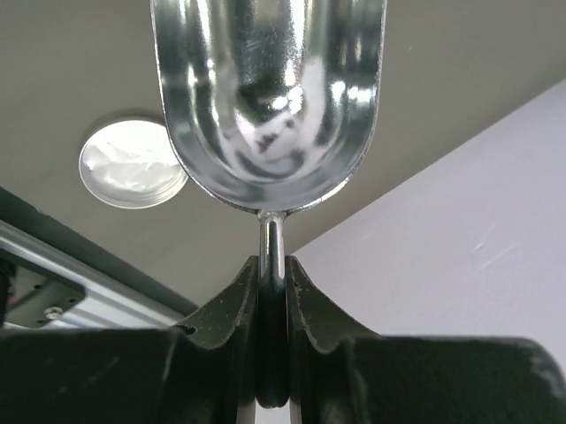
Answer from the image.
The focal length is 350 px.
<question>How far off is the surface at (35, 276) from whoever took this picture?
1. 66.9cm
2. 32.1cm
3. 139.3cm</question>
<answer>2. 32.1cm</answer>
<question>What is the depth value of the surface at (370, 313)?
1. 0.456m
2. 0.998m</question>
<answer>1. 0.456m</answer>
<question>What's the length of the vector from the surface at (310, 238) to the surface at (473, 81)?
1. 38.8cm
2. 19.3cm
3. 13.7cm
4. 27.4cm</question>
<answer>4. 27.4cm</answer>
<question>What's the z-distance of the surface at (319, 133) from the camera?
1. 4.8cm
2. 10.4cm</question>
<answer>2. 10.4cm</answer>
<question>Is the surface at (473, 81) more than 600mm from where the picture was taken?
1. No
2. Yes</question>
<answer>1. No</answer>
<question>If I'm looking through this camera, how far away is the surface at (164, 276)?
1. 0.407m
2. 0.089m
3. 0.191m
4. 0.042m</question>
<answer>1. 0.407m</answer>
